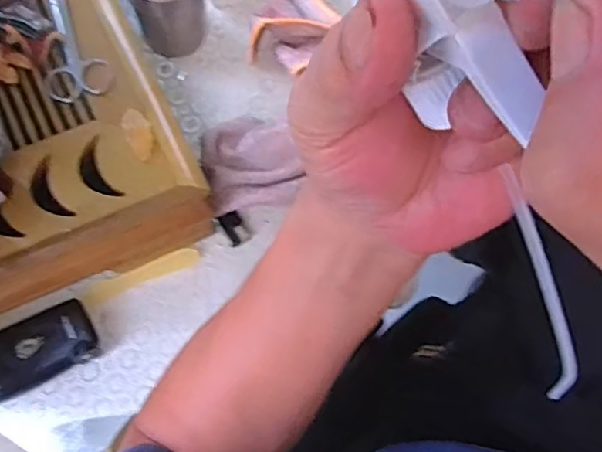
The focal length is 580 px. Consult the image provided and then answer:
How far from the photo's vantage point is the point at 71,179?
415mm

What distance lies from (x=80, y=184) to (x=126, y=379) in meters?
0.148

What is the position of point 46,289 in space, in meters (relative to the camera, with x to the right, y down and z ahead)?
(-0.188, 0.047, 0.414)

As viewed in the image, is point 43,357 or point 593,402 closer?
point 43,357

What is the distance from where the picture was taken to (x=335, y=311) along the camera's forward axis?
0.266 m

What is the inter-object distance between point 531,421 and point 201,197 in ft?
1.179

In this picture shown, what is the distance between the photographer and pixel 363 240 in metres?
0.237

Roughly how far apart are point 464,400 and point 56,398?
0.380 metres

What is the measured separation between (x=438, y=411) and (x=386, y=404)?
0.051 metres

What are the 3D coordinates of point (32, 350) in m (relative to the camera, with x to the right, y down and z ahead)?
(-0.195, 0.090, 0.399)

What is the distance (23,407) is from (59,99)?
23.4cm

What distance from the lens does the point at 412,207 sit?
21.8 cm

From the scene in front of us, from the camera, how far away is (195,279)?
45.6 cm

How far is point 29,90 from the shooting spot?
1.478 feet

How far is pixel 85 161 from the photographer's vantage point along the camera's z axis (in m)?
0.423

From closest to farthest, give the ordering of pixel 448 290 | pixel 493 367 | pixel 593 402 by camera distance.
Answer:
pixel 593 402 → pixel 493 367 → pixel 448 290

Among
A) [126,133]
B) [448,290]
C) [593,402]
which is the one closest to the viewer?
[126,133]

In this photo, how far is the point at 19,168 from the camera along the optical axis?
0.416 meters

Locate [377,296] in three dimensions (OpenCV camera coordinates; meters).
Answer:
(0.034, 0.033, 0.264)

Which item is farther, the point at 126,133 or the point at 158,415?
the point at 126,133

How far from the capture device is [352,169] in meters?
0.195

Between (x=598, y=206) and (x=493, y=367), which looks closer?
(x=598, y=206)

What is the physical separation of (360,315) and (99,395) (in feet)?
0.804
